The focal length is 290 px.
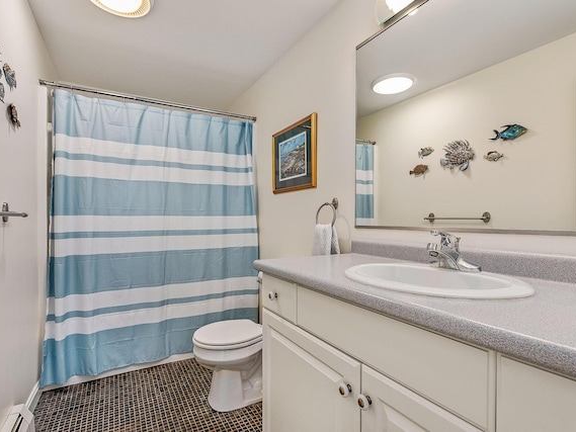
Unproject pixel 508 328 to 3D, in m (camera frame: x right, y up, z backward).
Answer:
(0.37, -0.19, -0.50)

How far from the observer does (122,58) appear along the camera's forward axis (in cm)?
211

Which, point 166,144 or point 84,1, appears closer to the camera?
point 84,1

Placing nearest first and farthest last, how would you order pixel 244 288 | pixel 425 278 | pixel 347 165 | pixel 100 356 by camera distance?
1. pixel 425 278
2. pixel 347 165
3. pixel 100 356
4. pixel 244 288

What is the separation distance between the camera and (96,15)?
1.66 meters

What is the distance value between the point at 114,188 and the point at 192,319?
1.11 m

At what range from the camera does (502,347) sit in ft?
1.58

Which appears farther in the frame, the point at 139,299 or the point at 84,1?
the point at 139,299

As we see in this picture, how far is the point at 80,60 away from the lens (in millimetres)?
2122

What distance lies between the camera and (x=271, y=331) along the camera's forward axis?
3.96ft

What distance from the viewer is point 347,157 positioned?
155 cm

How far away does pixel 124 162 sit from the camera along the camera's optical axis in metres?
2.01

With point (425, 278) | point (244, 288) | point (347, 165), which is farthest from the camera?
point (244, 288)

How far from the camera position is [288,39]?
6.29 feet

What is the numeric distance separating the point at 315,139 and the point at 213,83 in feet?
4.42

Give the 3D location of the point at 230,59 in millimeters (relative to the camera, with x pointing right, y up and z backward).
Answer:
(-434, 1170, -2145)

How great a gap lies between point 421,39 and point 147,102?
1.87 metres

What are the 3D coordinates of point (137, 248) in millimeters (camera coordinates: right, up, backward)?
(-1077, -231, -2029)

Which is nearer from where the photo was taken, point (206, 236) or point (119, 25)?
point (119, 25)

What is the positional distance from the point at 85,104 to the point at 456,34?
214 centimetres

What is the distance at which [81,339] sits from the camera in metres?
1.85

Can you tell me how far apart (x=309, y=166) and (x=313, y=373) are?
3.89ft

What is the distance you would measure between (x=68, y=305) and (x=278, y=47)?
2204mm
